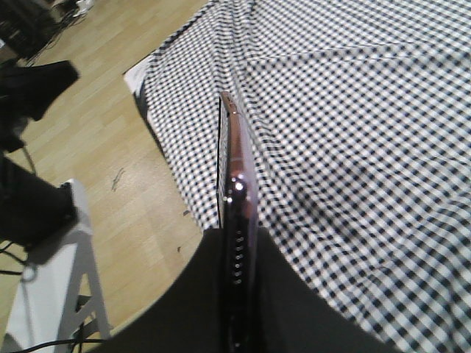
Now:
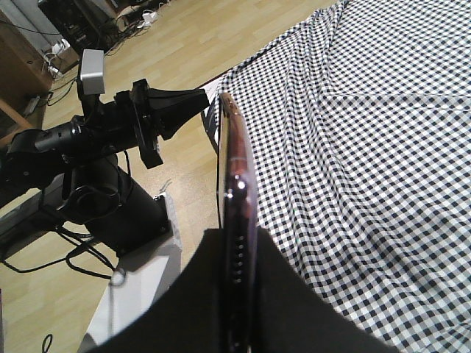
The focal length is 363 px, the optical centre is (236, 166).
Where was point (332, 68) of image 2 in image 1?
[255, 33]
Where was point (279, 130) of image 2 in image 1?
[208, 102]
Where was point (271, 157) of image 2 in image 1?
[202, 130]
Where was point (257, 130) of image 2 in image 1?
[188, 105]
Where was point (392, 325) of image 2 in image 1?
[320, 279]
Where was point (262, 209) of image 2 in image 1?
[196, 183]
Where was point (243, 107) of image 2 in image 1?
[174, 83]
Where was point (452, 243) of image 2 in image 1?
[371, 190]
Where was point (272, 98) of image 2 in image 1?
[201, 71]
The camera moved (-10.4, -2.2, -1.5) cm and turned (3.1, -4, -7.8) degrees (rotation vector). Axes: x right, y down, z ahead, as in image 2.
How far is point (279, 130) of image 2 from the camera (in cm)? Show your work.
Match in image 1: (208, 102)
Lens distortion: small
With the camera's turn undone = (208, 102) rotated by (-3.1, 4, 7.8) degrees = (241, 121)
Disparity in x = 241 − 279 = -38 px
Pixels from centre = 241 − 236 = 5 px
Depth = (focal length × move right − pixels from centre × move ahead) / disparity = (363 × (-10.4) − 5 × (-1.5)) / (-38) = (-3775.2 − (-7.5)) / (-38) = -3767.7 / (-38) = 99.1 cm
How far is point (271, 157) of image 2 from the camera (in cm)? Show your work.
Match in image 1: (202, 130)
Lens distortion: small
With the camera's turn undone = (202, 130) rotated by (-3.1, 4, 7.8) degrees = (231, 147)
Disparity in x = 231 − 271 = -40 px
Pixels from centre = 231 − 236 = -5 px
Depth = (focal length × move right − pixels from centre × move ahead) / disparity = (363 × (-10.4) − (-5) × (-1.5)) / (-40) = (-3775.2 − 7.5) / (-40) = -3782.7 / (-40) = 94.6 cm
